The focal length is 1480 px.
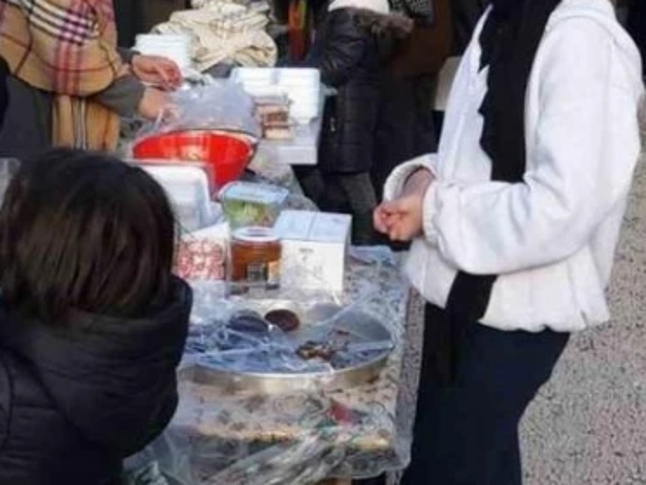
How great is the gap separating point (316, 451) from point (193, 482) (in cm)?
20

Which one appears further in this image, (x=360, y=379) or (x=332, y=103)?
(x=332, y=103)

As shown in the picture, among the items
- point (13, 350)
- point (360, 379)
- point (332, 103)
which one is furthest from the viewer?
point (332, 103)

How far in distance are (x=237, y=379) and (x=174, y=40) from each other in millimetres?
2884

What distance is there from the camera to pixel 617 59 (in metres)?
2.51

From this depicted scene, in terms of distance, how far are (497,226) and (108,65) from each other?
2006mm

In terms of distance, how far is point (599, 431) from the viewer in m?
4.72

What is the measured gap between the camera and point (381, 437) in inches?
93.0

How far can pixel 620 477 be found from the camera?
4.40 m

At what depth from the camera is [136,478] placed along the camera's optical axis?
2.26 metres

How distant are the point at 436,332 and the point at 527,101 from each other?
0.47 meters

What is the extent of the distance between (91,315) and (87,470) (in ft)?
0.65

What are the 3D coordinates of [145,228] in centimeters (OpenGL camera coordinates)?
(-22, 2, -179)

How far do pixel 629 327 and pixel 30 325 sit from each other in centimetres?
428

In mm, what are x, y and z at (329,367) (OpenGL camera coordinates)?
(8, -209, -2520)

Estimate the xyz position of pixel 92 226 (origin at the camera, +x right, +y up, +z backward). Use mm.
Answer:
(-276, 18, -1756)

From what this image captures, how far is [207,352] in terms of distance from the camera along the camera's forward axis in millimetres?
2577

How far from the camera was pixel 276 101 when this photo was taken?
4.74 metres

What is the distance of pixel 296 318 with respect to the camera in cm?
281

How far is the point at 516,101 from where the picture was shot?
8.43 ft

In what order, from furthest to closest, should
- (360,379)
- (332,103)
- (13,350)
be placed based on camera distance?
(332,103) > (360,379) > (13,350)

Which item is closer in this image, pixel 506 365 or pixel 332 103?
pixel 506 365
